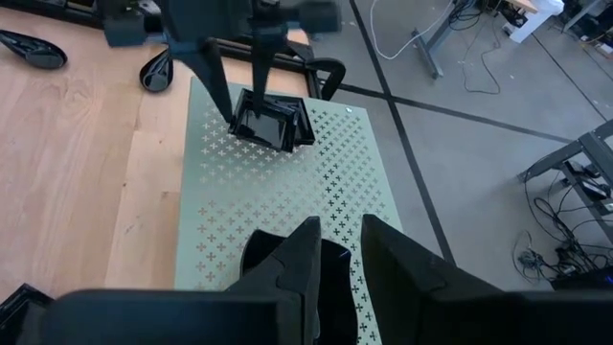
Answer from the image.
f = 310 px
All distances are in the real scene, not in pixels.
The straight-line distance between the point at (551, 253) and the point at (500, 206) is 0.4 meters.
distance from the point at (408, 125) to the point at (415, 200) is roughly 0.6 meters
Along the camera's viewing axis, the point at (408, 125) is 2.2 meters out.
